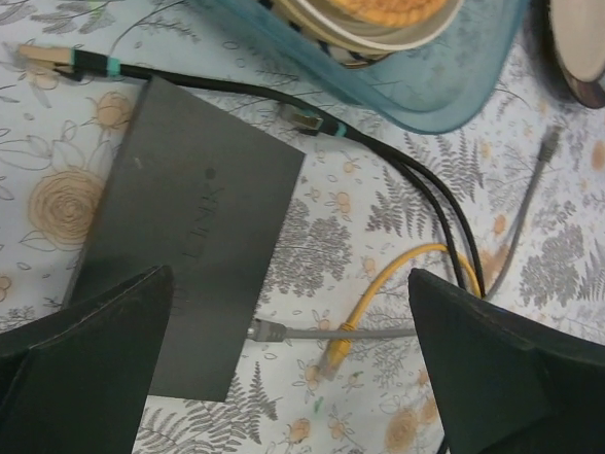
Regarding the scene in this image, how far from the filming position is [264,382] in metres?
0.279

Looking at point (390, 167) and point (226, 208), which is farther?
point (390, 167)

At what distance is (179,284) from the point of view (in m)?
0.215

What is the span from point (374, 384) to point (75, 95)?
0.981 feet

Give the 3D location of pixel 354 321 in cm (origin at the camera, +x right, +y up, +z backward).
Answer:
(4.1, -7.4, -31.7)

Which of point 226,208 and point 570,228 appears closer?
point 226,208

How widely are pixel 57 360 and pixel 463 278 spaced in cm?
37.7

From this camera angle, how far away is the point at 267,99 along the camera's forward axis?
263 mm

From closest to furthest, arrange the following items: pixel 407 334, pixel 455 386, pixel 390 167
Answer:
pixel 455 386 < pixel 390 167 < pixel 407 334

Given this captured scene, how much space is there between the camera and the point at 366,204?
318 millimetres

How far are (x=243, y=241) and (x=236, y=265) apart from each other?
0.014 meters

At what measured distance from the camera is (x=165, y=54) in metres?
0.225

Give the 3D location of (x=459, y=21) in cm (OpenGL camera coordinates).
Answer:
(13.5, 17.7, -34.8)

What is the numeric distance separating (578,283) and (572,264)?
0.116ft

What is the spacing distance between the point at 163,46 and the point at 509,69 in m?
0.347

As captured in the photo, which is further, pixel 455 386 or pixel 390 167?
pixel 390 167

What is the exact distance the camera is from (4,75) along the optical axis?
7.30 inches

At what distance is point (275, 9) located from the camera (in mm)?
213

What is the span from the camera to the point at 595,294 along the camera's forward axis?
22.28 inches

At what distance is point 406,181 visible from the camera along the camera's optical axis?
340 mm

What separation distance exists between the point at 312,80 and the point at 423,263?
0.185m

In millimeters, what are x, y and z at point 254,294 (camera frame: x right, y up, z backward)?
(-29, -41, -241)

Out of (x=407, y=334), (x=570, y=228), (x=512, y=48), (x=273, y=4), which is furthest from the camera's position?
(x=570, y=228)
